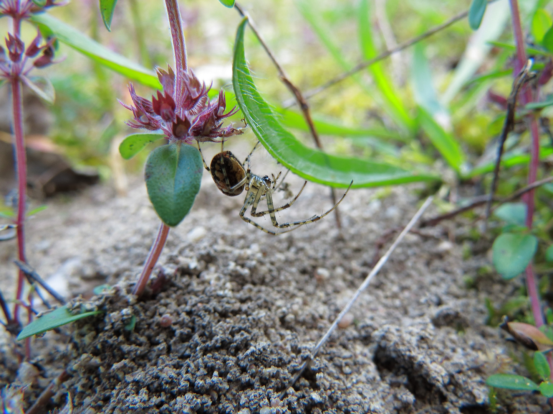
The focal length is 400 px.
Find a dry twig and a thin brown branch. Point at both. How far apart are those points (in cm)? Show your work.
Dry twig: pixel (358, 293), depth: about 4.9 cm
Thin brown branch: pixel (296, 95), depth: about 5.3 cm
Difference in the image plane: about 2.6 cm
Depth difference = 5.3 - 4.9 = 0.4 cm
Total distance = sqrt(difference in the image plane^2 + depth difference^2) = sqrt(2.6^2 + 0.4^2) = 2.6 cm
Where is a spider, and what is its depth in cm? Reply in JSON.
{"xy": [254, 189], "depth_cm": 5.0}
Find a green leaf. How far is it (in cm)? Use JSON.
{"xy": [295, 148], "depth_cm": 4.9}
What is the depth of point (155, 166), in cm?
3.7
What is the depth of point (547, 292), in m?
0.054
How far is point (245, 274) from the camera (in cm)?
4.9
